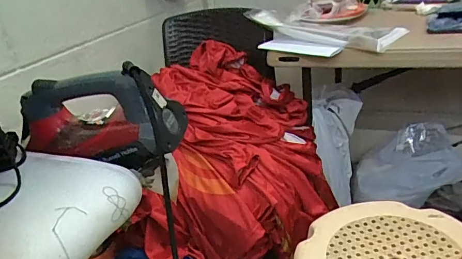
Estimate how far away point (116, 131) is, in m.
0.541
